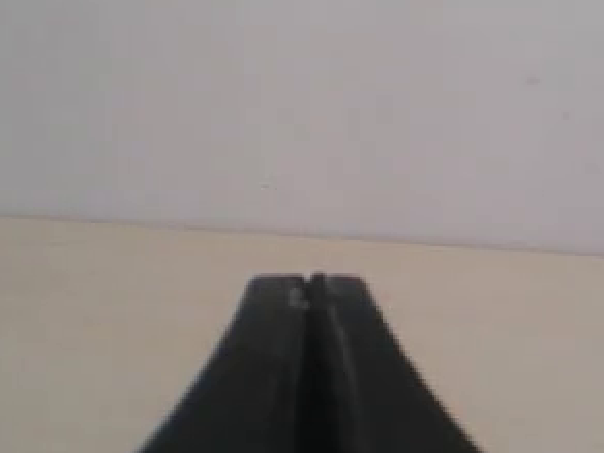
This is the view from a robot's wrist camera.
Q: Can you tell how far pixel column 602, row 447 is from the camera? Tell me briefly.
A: Somewhere near 52.6 centimeters.
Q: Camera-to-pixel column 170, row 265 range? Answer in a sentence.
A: Pixel column 170, row 265 sits about 67.0 centimeters away.
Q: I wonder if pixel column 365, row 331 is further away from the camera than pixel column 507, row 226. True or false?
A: false
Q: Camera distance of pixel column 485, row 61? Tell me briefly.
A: Looks like 65.0 centimeters.
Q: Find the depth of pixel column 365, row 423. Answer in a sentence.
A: Its depth is about 8.7 centimeters.
